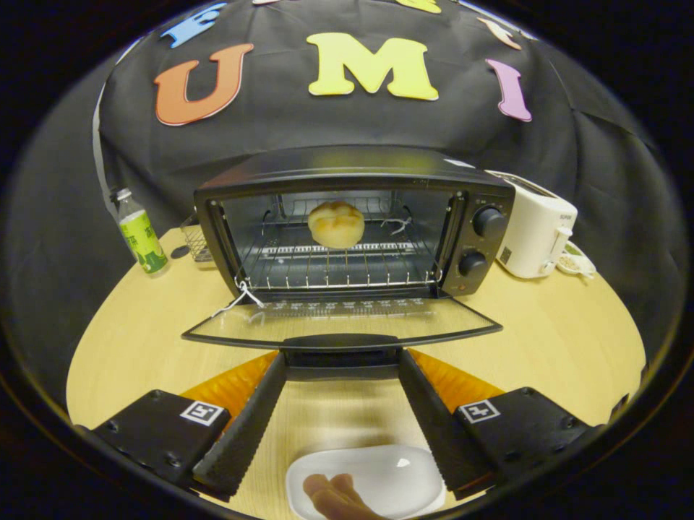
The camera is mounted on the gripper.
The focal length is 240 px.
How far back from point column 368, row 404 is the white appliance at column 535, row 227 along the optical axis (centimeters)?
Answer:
8.6
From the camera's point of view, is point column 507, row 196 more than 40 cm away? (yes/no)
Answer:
No
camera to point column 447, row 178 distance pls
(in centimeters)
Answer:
19.2
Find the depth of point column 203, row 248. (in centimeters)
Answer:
35.9
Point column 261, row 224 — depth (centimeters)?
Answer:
33.6
